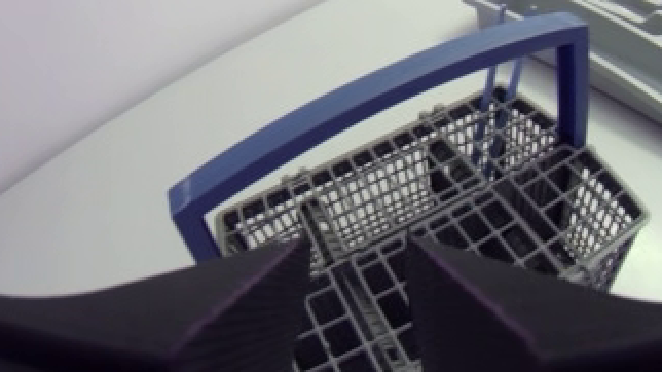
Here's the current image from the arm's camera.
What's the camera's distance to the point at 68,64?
57.0 cm
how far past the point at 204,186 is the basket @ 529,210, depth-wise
6.3 cm
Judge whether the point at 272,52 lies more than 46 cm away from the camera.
yes
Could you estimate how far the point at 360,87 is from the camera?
18.1 cm
